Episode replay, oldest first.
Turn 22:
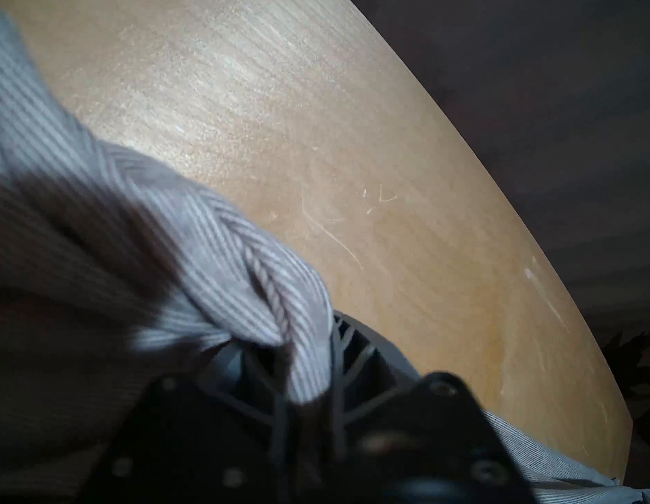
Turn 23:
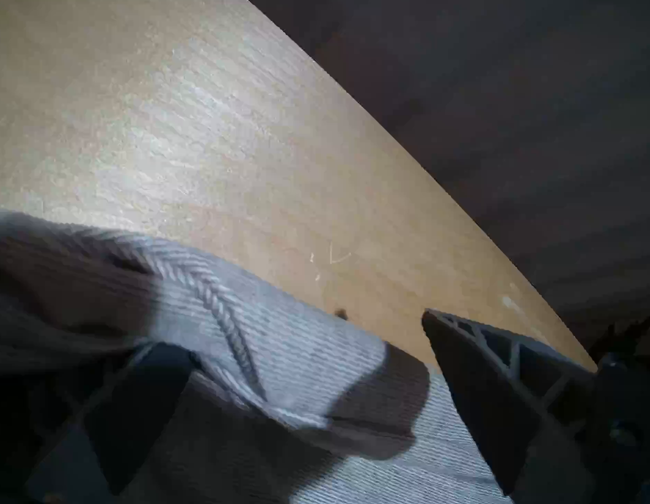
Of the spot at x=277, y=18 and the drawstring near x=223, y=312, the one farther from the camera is the spot at x=277, y=18.
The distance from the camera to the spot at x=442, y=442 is 15.2 cm.
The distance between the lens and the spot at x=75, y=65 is 11.1 cm.
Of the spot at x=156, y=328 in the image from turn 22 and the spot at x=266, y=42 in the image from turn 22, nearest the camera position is the spot at x=156, y=328 in the image from turn 22.
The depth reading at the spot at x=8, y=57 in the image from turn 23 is 9.4 cm.
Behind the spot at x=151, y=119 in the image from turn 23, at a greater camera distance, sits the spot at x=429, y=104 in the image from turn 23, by 59.7 cm.
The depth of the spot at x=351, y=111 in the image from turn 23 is 21.7 cm.
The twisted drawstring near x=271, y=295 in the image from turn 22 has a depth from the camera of 9.8 cm.
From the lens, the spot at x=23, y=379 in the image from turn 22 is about 7.3 cm away.
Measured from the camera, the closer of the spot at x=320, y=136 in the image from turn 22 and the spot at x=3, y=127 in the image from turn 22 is the spot at x=3, y=127 in the image from turn 22.
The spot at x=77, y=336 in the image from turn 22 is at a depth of 8.5 cm.
